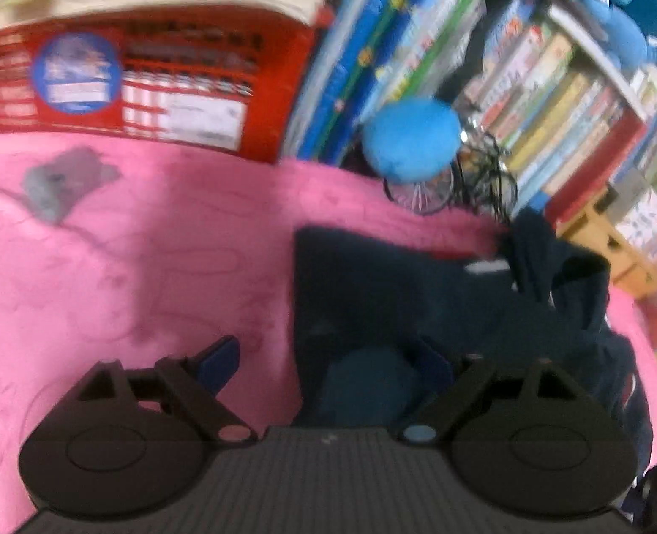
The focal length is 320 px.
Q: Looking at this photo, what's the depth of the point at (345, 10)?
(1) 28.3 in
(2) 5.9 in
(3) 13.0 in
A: 2
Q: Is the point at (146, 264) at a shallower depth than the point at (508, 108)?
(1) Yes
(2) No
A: 1
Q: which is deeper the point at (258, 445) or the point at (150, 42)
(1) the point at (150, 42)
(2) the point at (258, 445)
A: 1
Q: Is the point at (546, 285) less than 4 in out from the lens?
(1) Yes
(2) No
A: 2
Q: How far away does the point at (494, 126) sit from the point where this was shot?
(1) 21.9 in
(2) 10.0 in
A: 2
